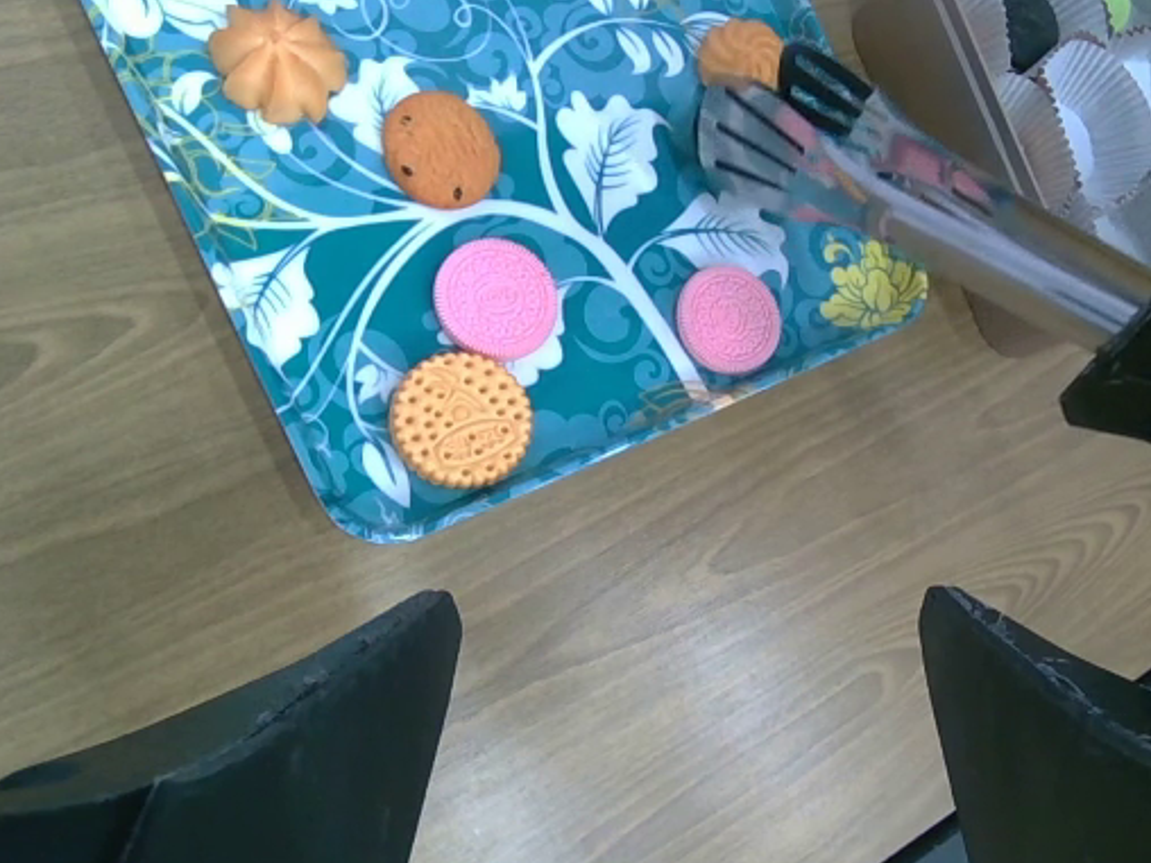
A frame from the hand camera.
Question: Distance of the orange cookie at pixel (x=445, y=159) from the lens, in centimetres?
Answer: About 31.6 cm

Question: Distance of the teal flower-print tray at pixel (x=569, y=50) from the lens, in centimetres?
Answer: About 34.6 cm

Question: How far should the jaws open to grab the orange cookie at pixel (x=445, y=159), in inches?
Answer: About 1.6 in

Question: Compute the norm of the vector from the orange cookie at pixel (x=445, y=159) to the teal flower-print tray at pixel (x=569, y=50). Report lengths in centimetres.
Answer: About 7.4 cm

